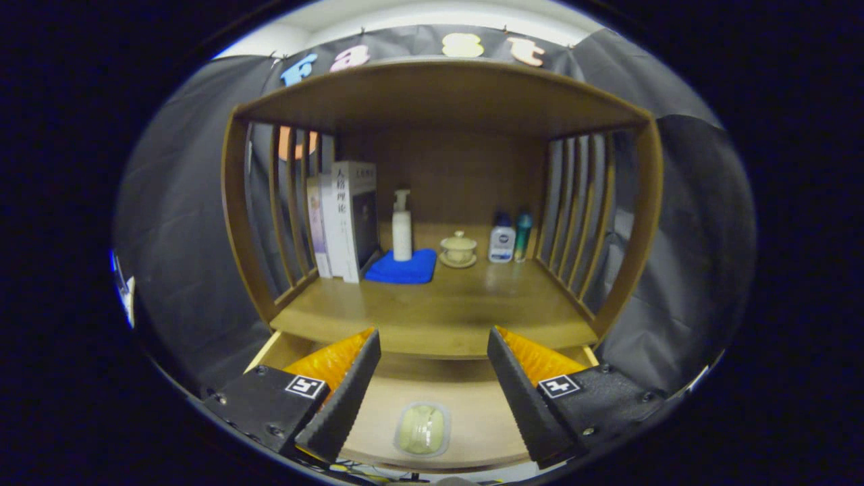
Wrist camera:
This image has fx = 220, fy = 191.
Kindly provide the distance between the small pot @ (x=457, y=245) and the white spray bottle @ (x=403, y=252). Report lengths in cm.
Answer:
12.9
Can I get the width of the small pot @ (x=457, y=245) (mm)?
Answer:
75
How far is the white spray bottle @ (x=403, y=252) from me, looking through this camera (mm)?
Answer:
519
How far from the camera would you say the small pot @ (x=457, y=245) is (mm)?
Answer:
493
